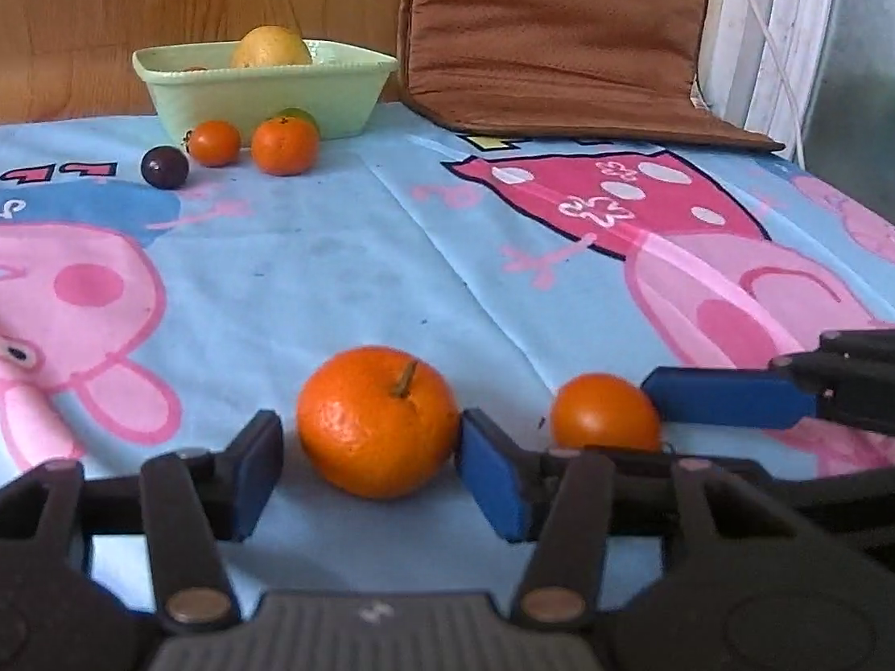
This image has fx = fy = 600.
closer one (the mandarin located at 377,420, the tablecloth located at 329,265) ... mandarin
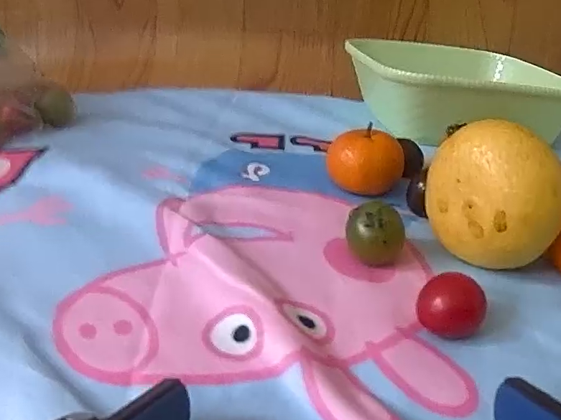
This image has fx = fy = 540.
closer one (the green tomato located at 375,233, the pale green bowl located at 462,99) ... green tomato
